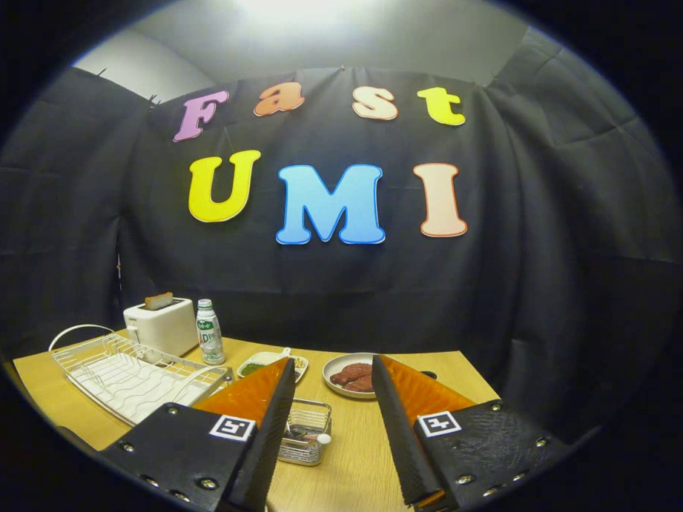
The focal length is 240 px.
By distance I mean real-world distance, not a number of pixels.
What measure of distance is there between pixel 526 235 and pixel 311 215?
75.2cm

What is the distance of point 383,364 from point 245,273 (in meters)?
0.725

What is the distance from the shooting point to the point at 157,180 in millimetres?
778

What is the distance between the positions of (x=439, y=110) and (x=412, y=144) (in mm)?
283

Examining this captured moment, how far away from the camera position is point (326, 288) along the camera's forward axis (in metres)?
0.760

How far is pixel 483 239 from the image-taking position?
0.741 meters

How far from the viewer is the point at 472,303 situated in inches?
29.18

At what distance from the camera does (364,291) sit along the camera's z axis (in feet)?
2.486

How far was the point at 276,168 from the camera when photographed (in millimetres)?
780

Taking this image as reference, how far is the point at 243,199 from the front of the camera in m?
0.775

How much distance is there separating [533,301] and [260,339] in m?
0.946

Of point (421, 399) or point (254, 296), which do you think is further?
point (254, 296)

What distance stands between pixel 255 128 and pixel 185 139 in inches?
13.66

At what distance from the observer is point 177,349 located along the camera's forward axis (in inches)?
19.28

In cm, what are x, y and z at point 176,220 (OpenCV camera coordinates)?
(-63.0, -16.4, 77.2)

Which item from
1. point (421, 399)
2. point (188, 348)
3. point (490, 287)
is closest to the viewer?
point (421, 399)

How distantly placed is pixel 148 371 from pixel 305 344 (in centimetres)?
51.1

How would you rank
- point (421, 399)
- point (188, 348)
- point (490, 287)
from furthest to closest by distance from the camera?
point (490, 287) → point (188, 348) → point (421, 399)

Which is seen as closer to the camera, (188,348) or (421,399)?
(421,399)

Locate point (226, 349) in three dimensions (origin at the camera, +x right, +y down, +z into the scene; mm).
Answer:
(-343, 318, 618)

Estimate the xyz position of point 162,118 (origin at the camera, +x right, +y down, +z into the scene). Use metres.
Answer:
(-0.929, -0.846, 0.794)

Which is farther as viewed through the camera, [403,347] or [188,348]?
[403,347]

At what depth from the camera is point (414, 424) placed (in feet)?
0.213
